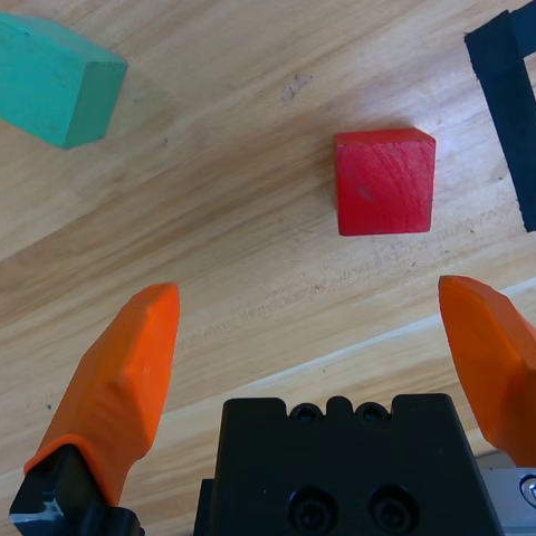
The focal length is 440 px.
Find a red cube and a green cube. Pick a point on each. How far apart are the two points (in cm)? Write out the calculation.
Red cube: pixel (383, 181), depth ≈ 18.4 cm
Green cube: pixel (46, 78), depth ≈ 17.9 cm
Difference in the image plane ≈ 14.6 cm
Depth difference = 18.4 − 17.9 = 0.5 cm
Total distance = √(difference in the image plane² + depth difference²) = √(14.6² + 0.5²) = 14.6 cm
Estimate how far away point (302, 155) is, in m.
0.223
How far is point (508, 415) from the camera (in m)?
0.105
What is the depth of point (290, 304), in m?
0.258
